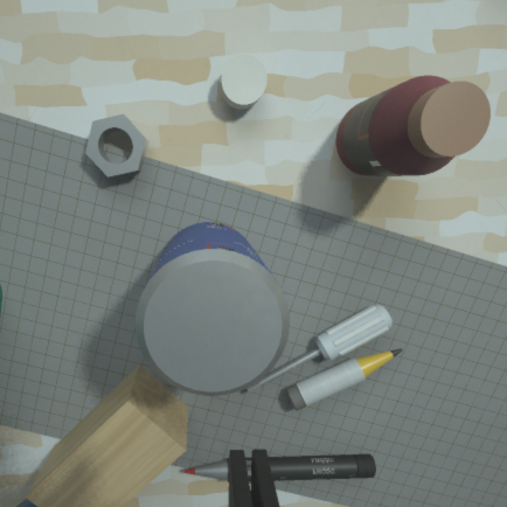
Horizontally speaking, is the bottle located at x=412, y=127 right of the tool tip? yes
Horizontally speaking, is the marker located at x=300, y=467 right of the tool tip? yes
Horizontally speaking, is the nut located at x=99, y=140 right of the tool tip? no
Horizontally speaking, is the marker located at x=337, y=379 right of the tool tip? yes
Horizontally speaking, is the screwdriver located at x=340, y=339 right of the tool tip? yes
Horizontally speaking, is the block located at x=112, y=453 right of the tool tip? no
